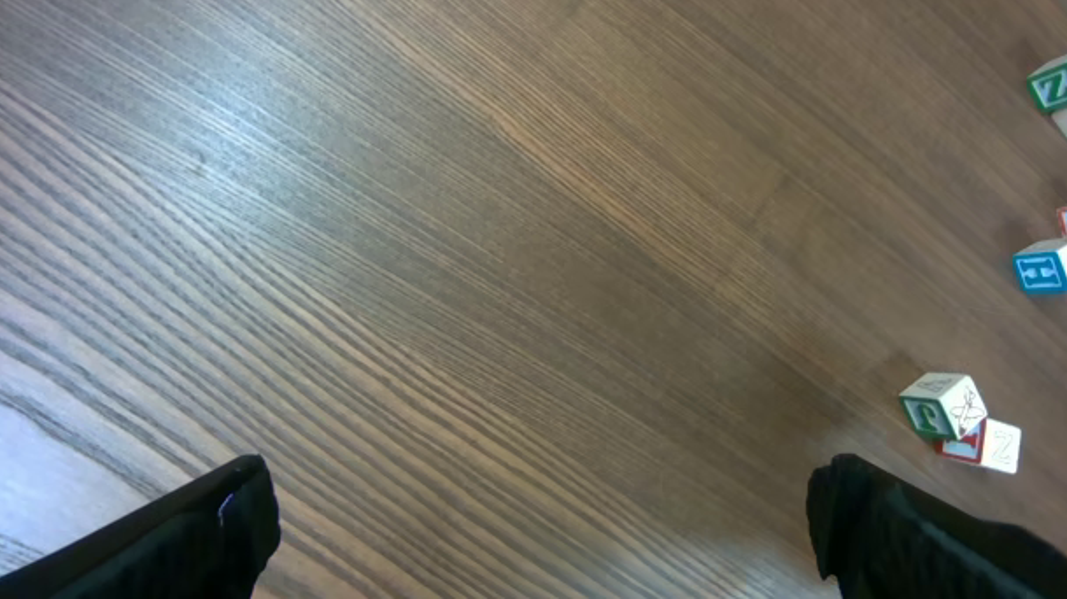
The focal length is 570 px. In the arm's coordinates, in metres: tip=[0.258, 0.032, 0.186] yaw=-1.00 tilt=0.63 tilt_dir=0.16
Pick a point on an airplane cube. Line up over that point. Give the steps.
Airplane cube: at (941, 400)
Spot straight below the gripper: (438, 394)
Offset right in the picture: about 0.299 m
Offset up in the picture: about -0.005 m
Picture right, in the arm's axes = (cos(yaw), sin(yaw)) = (cos(-1.00), sin(-1.00)) = (0.540, -0.841)
Picture up, in the arm's axes = (-sin(yaw), cos(yaw)) = (0.841, 0.540)
Move = offset right * picture right + offset up * picture up = 0.299 * (0.540, -0.841) + (-0.005) * (0.841, 0.540) = (0.157, -0.254) m
Goal = tip + move = (0.258, 0.032) + (0.157, -0.254) = (0.415, -0.222) m
Distance to move = sqrt(0.157^2 + (-0.254)^2) = 0.299 m
Lined up before moving (within 0.02 m)? 0.299 >= 0.02, so no
